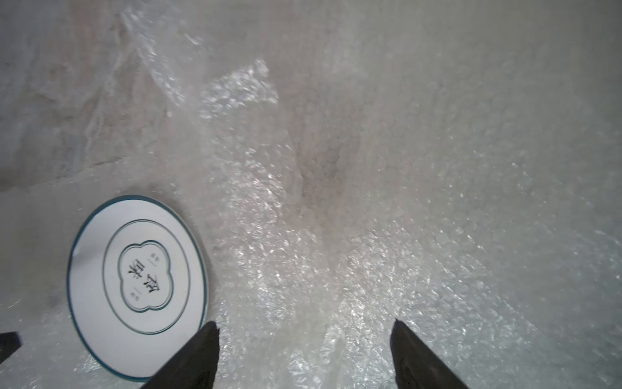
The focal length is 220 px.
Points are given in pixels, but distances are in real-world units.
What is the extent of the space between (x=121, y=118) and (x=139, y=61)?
6.7 centimetres

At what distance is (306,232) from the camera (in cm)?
20.3

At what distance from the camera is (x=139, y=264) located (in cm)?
24.6

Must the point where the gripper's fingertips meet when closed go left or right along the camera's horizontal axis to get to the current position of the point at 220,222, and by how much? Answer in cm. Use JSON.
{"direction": "left", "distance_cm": 8.7}

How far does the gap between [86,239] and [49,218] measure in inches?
2.76

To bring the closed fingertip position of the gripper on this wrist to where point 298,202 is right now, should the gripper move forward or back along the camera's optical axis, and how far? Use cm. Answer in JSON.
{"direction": "forward", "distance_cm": 11.0}

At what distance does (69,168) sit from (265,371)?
33.2 centimetres

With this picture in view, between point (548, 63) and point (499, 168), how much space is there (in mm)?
80

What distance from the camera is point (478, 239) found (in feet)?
0.556

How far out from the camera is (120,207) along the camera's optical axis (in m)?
0.255

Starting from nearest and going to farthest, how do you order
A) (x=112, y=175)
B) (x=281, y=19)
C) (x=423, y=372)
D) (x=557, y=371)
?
(x=423, y=372) < (x=557, y=371) < (x=281, y=19) < (x=112, y=175)

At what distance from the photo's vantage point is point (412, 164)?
184 millimetres

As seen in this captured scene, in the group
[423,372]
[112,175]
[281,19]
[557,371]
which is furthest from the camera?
[112,175]

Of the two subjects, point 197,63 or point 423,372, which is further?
point 197,63

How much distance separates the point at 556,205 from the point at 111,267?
1.405 feet

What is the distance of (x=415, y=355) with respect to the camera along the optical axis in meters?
0.072

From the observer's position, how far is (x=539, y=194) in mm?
161

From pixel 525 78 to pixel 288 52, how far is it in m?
0.196

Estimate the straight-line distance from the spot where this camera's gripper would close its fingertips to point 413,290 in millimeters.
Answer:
124

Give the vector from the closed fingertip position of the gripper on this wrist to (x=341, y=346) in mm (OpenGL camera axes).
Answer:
(32, -69, -97)

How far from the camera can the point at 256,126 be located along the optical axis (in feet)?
0.715

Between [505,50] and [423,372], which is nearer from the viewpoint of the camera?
[423,372]

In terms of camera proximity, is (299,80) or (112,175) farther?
(112,175)

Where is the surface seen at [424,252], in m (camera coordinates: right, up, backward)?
(0.099, -0.040, -0.178)

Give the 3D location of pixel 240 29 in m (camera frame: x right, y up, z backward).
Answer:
(-0.066, 0.165, -0.226)

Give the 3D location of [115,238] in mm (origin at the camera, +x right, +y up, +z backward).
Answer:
(-222, -41, -256)

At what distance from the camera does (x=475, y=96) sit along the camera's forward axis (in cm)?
17.5
